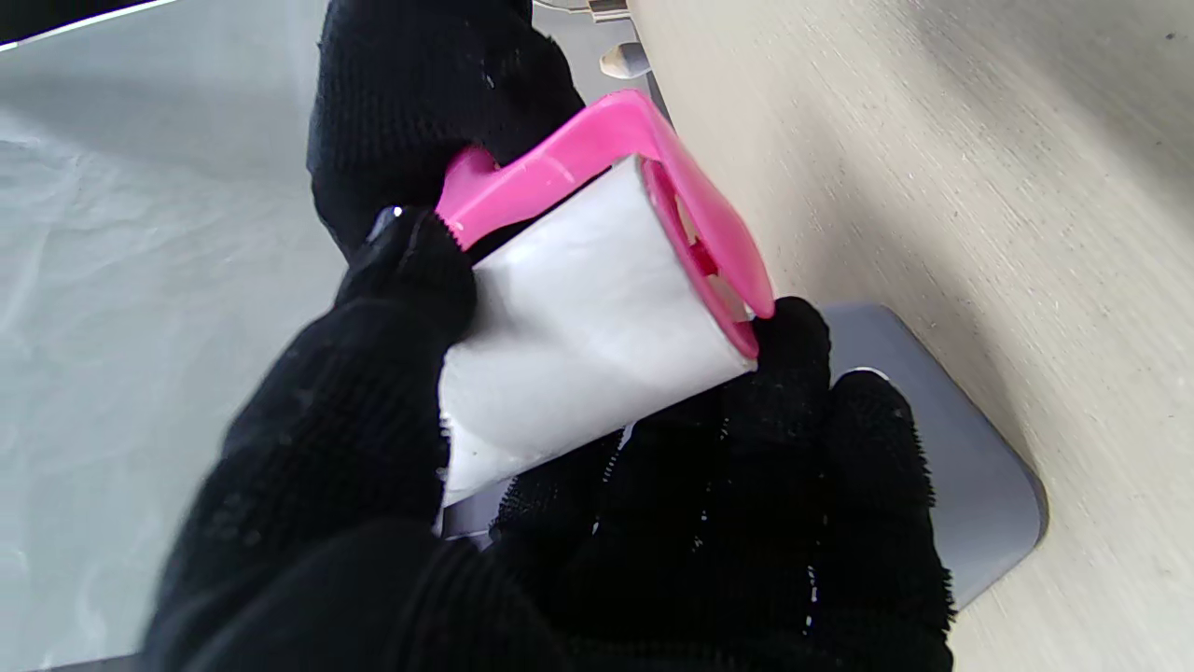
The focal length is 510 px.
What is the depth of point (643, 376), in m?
0.099
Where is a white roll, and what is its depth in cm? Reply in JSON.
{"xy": [594, 346], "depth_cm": 9.8}
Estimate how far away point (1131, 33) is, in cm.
14.3
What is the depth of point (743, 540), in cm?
10.3
